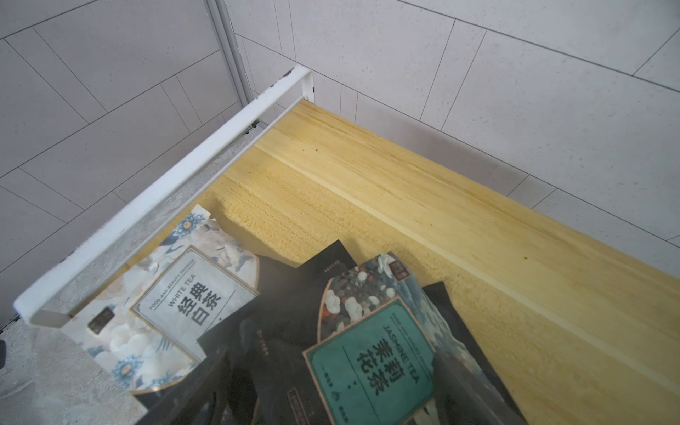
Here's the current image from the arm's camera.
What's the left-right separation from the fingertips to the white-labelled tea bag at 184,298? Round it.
Roughly 0.07 m left.
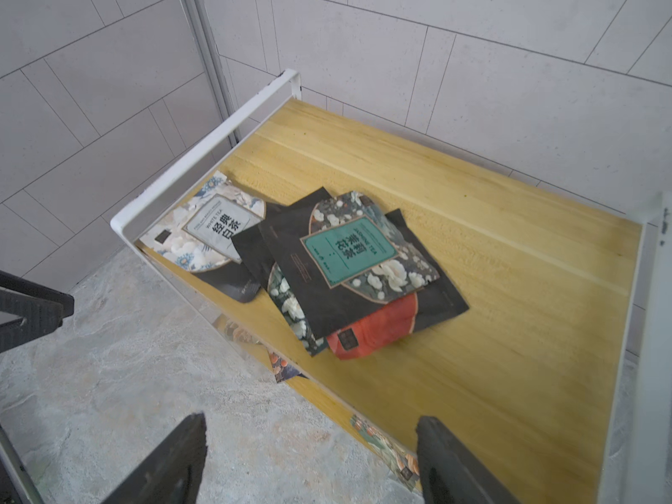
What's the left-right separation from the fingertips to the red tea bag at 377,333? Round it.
Roughly 0.03 m right.
